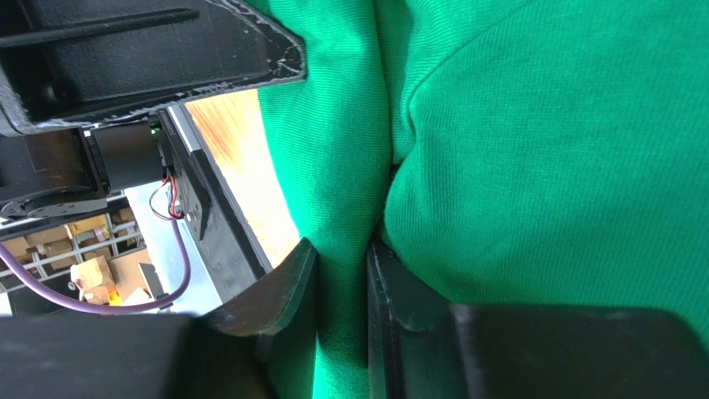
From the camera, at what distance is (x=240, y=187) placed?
27.8 cm

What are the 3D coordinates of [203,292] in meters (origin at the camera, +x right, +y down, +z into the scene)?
(-0.178, 0.109, 0.452)

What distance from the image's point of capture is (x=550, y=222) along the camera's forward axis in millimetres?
97

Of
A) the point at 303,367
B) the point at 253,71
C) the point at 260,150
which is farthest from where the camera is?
the point at 260,150

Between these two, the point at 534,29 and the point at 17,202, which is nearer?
the point at 534,29

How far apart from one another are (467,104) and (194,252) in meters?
0.407

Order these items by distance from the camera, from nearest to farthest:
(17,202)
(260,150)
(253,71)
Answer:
(253,71)
(260,150)
(17,202)

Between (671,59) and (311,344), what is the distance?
0.108 meters

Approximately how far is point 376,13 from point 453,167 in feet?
0.181

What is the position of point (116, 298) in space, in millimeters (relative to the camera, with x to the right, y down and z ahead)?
(-2067, 862, 3310)

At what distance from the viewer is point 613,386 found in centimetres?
3.0

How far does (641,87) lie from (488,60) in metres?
0.033

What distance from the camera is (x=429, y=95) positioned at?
109 millimetres

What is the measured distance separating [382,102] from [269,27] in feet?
0.135

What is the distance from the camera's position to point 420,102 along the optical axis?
0.111 metres

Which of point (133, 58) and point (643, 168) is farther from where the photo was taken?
point (133, 58)

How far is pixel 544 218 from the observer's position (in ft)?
0.319

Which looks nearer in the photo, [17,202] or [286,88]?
[286,88]

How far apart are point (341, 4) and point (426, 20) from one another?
27 mm

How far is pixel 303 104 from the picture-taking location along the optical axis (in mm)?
124

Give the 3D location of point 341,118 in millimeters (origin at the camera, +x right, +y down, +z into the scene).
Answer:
(-4, -24, 118)

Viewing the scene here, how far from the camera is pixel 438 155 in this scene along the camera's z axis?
0.111 m

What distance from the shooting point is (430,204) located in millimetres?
113
